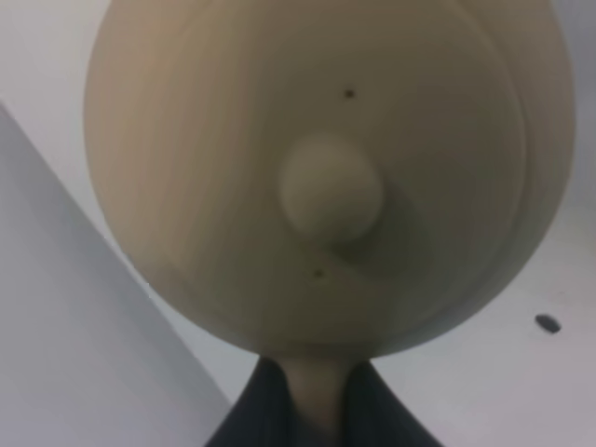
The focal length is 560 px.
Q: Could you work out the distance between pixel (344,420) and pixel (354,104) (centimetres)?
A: ~5.8cm
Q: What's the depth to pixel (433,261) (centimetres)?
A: ~9.6cm
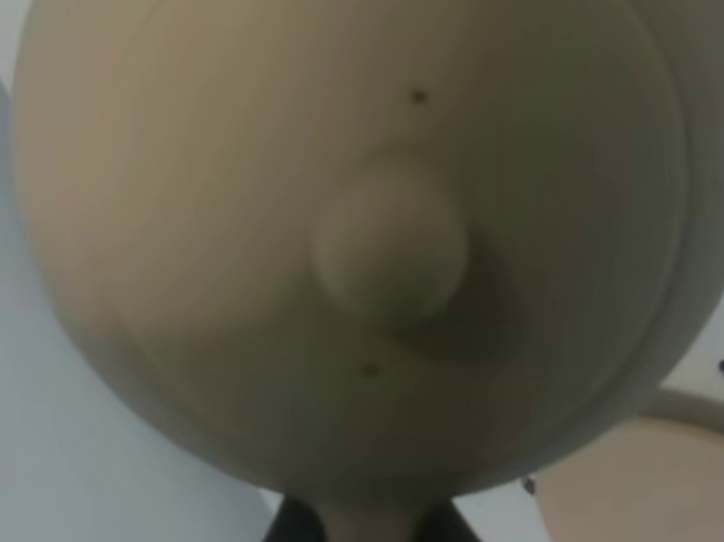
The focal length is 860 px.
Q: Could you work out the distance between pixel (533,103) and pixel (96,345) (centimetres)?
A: ~5.3cm
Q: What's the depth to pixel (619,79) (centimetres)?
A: ~8.3cm
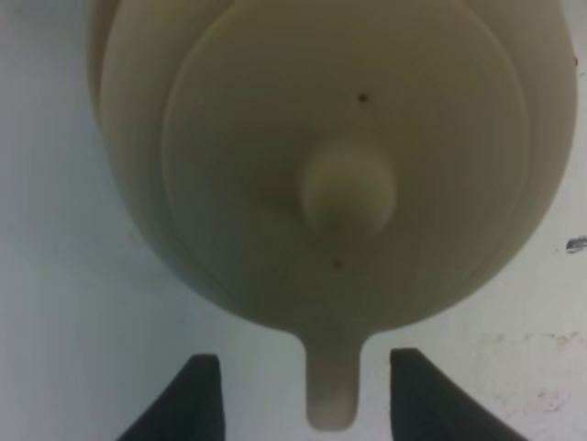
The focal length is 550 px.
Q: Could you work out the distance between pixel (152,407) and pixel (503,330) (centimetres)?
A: ~12.5cm
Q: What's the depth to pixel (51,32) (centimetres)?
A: ~14.2cm
